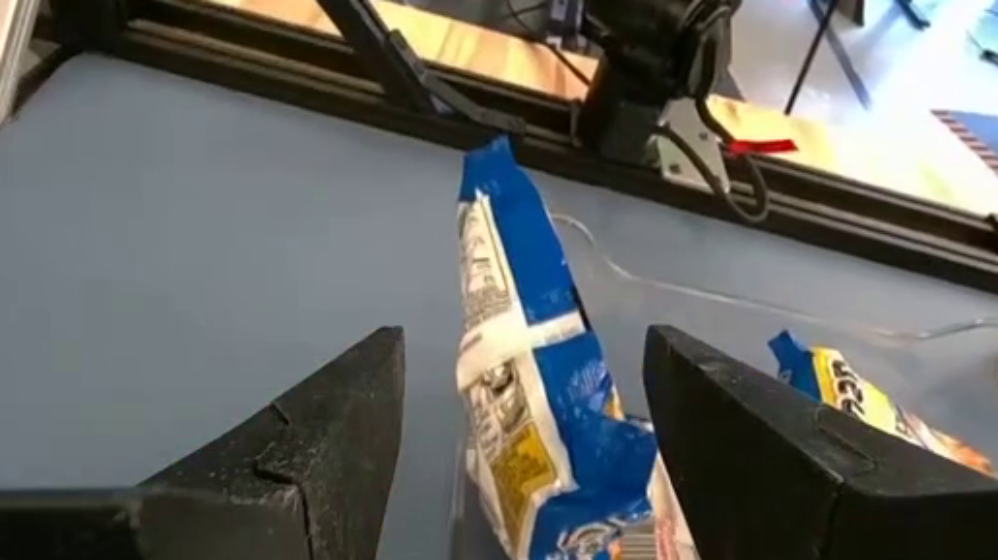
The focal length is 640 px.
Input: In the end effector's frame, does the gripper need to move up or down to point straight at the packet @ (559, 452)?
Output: down
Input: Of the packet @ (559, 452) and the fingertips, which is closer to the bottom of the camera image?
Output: the packet @ (559, 452)
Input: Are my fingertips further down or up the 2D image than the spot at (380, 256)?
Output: down
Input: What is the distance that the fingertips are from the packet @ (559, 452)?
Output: 28 mm
